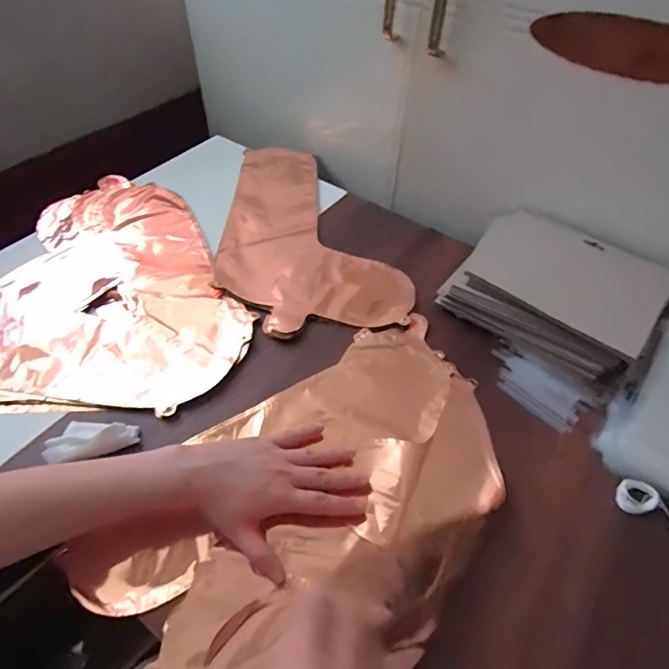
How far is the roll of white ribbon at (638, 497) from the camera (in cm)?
43.0
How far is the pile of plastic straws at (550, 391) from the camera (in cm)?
50.7
